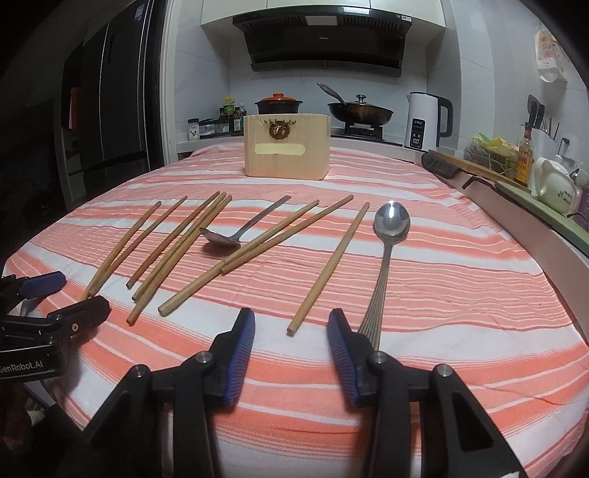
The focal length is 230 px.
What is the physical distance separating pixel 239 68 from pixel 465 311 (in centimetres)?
167.7

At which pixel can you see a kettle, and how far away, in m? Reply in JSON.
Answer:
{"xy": [427, 119], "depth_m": 0.617}

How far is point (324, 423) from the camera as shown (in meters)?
0.07

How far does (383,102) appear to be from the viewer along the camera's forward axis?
1.06m

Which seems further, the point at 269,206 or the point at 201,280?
the point at 269,206

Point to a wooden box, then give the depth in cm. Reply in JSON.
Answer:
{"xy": [287, 147], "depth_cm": 38.2}

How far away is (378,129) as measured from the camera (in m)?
0.90

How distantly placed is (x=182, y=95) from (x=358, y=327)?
3.954ft

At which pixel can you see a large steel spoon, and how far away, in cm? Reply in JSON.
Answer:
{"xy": [392, 220], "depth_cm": 21.8}

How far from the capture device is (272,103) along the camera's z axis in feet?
3.04

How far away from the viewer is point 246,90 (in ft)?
3.89

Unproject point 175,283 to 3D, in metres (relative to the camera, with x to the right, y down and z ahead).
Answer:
(-0.086, 0.022, 0.153)

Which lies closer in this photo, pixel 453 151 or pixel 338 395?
pixel 338 395

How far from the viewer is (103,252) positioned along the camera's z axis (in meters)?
0.19

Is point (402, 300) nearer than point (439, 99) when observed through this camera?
Yes

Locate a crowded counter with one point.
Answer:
(534,176)

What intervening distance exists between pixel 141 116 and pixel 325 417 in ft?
4.16

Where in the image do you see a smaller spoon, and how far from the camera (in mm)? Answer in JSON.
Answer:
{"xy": [221, 237], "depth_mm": 186}

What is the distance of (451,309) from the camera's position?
12.8 centimetres

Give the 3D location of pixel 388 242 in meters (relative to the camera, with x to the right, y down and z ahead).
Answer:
(0.098, -0.012, 0.210)

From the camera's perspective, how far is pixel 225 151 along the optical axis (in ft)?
2.60

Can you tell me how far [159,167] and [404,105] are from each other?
1415 mm
